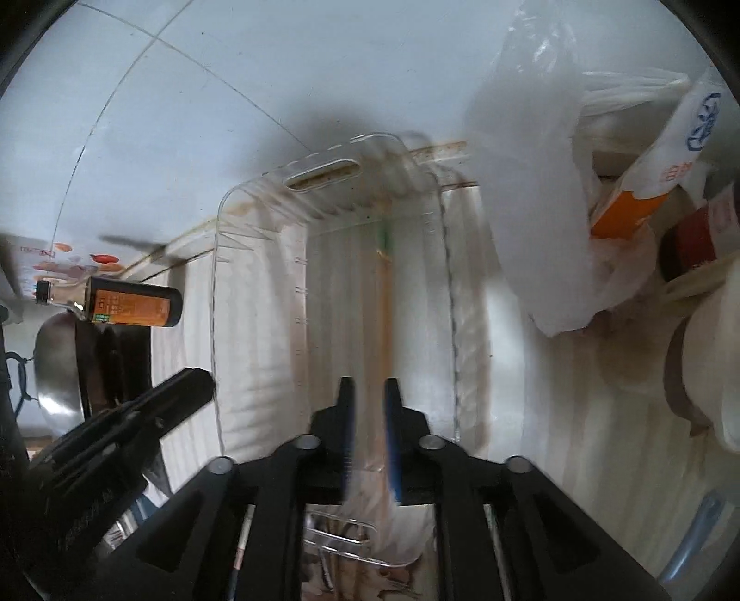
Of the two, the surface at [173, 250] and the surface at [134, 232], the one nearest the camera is the surface at [134, 232].
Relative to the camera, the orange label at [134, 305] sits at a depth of 29.2 centimetres.
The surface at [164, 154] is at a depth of 14.5 centimetres.
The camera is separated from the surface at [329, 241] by 26.1 centimetres.
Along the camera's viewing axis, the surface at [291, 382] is 27.0 centimetres out.
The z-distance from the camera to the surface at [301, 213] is 25.5 centimetres.
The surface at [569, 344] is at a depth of 17.8 centimetres.
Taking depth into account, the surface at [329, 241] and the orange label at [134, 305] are 28.9 centimetres apart.
